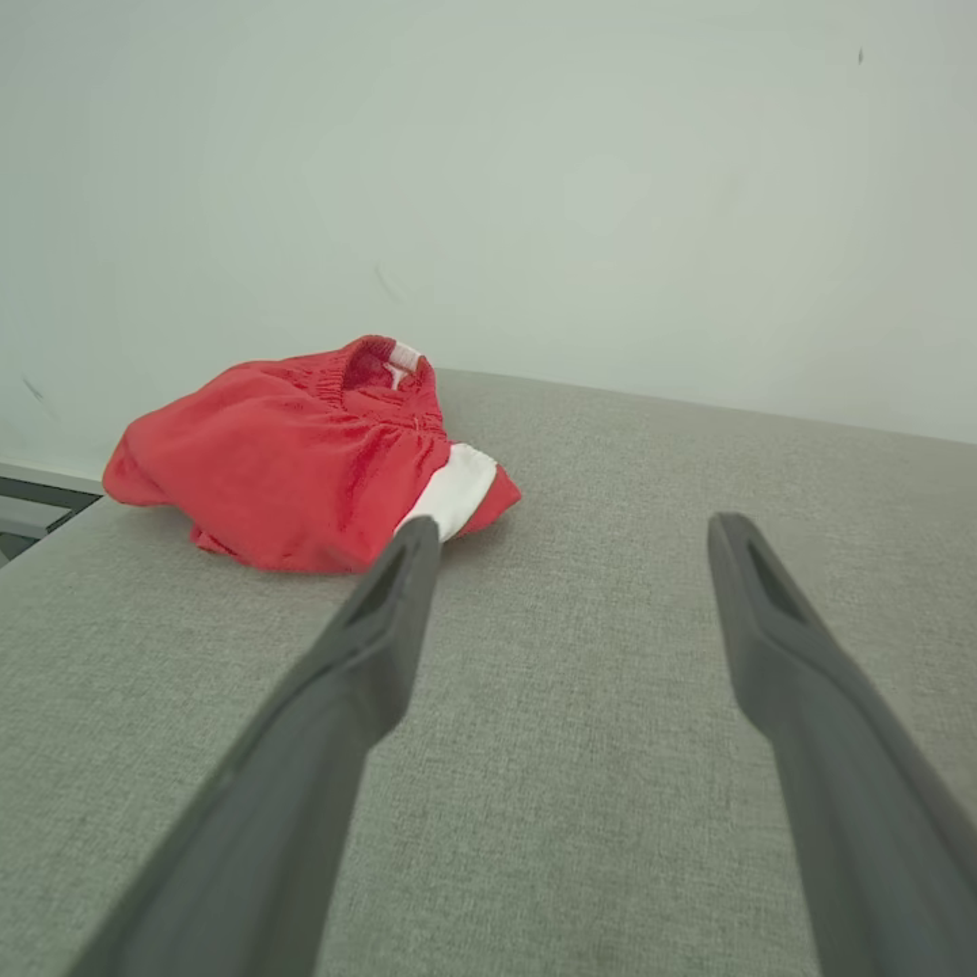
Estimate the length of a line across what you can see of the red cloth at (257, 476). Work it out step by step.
Physical size ≈ 14.2 cm
Edges: (132, 504), (446, 435)
Apparent size = √((446 − 132)² + (504 − 435)²) = 321 px
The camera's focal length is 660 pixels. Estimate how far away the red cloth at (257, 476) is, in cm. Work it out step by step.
Depth = focal length × physical size / apparent size = 660 × 14.2 / 321 = 29.2 cm
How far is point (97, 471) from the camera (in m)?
0.796
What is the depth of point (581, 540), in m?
0.307
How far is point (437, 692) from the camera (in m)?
0.233
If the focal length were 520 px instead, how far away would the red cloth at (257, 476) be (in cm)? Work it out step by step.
Depth = focal length × physical size / apparent size = 520 × 14.2 / 321 = 23.0 cm
